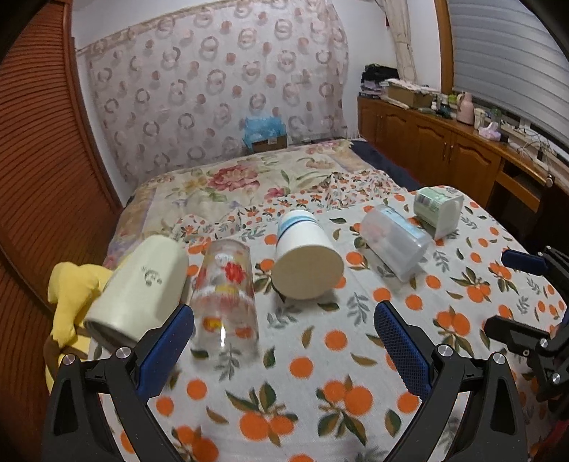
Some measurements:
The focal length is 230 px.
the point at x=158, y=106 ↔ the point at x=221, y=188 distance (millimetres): 1234
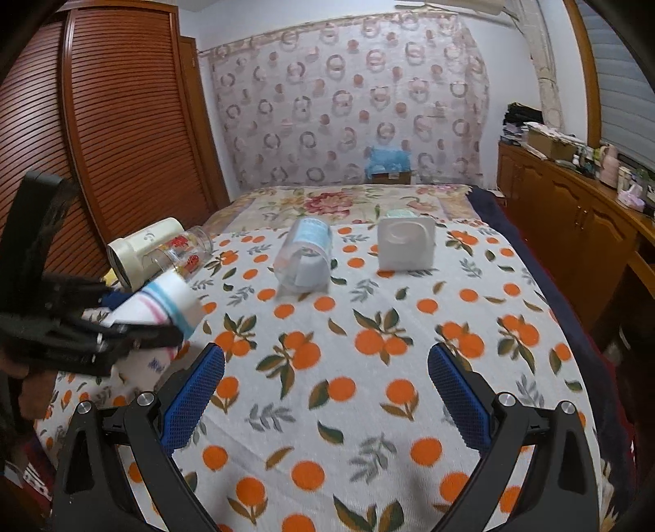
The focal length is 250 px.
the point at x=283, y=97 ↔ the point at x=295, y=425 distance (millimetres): 2241
